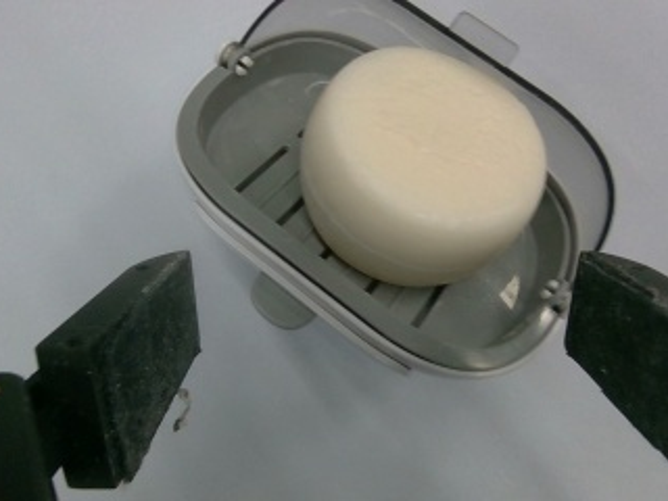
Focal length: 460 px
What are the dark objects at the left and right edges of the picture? The gripper's fingers
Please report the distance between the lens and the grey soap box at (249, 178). 0.152 m.
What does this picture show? A round cream bar of soap sits in an open grey soap box on a pale surface, between two dark gripper fingers.
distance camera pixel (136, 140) It's 0.199 m away.
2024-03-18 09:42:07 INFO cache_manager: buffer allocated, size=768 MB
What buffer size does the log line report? The log line reports a buffer size of 768 MB.
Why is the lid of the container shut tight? The lid isn't shut; it is swung open.
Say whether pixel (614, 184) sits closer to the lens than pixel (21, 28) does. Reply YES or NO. YES
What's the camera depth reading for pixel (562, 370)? About 0.167 m.
